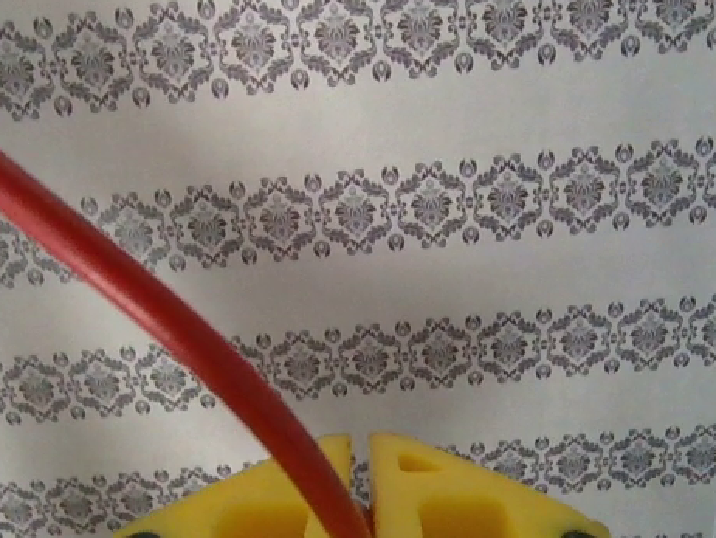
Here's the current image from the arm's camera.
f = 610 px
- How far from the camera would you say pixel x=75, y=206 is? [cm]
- Close to 47.5 cm.
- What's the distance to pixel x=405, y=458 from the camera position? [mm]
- 84 mm, roughly.
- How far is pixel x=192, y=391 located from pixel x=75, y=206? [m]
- Best guess: 0.190 m.
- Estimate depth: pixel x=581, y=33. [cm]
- Approximately 42.7 cm.
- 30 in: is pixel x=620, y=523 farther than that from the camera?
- no
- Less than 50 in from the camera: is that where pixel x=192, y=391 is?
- yes
